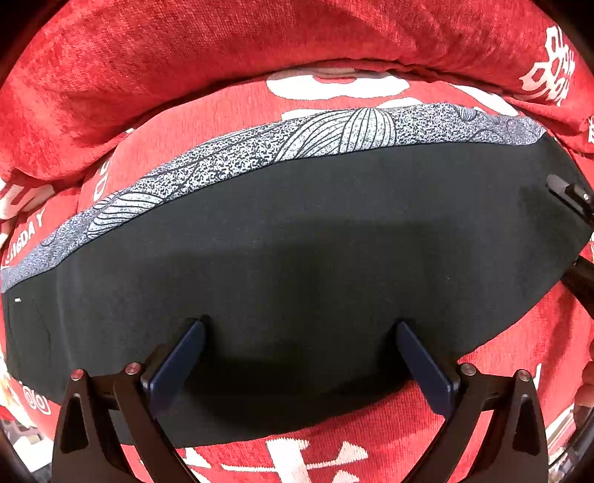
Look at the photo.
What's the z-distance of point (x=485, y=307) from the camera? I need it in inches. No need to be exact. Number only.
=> 4
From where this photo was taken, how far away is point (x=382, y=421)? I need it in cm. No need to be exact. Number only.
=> 10
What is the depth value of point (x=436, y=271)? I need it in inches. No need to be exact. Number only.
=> 4
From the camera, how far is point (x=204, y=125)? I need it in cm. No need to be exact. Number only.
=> 15
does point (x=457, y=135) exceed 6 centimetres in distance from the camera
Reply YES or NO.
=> YES.
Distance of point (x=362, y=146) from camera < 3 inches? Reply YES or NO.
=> NO.
